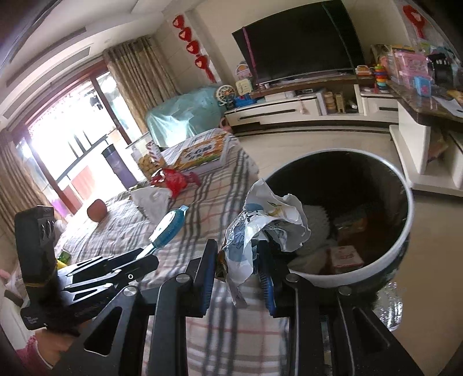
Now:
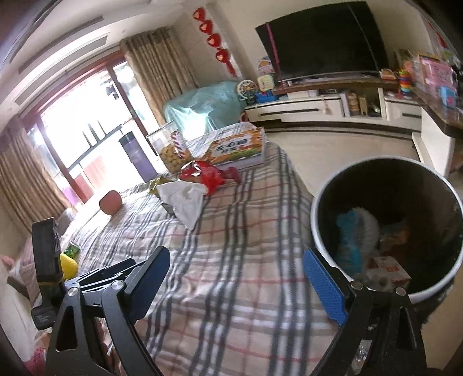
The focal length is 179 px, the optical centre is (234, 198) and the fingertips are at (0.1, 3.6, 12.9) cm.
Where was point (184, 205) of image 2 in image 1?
[152, 207]
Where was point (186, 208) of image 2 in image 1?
[154, 209]
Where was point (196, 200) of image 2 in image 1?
[162, 202]
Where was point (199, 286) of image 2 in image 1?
[161, 271]
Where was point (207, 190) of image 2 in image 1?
[171, 193]
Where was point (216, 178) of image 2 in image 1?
[180, 182]
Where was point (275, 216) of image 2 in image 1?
[220, 211]
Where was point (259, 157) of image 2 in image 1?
[218, 161]
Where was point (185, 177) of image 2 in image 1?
[154, 183]
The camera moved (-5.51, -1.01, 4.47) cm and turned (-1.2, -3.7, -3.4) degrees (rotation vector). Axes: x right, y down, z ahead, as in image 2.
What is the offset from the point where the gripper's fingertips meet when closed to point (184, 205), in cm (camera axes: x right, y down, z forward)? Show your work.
In image 1: (152, 207)
Lens distortion: too large to triangulate
Depth by eye ≈ 27.1 cm
Right of the camera ≈ -7.9 cm
Down from the camera ≈ 1.1 cm
Offset = (right, down, depth) - fingertips = (-7.9, 1.1, 27.1) - (0.1, 3.6, 12.9) = (-8.0, -2.5, 14.2) cm
If I closed now, would that point be between the fingertips? no
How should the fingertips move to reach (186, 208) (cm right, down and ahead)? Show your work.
In image 1: (154, 209)
Lens distortion: too large to triangulate
Depth by eye ≈ 27.4 cm
Right of the camera ≈ -7.5 cm
Down from the camera ≈ 1.5 cm
Offset = (right, down, depth) - fingertips = (-7.5, 1.5, 27.4) - (0.1, 3.6, 12.9) = (-7.6, -2.1, 14.5) cm
If I closed now, would that point be between the fingertips? no
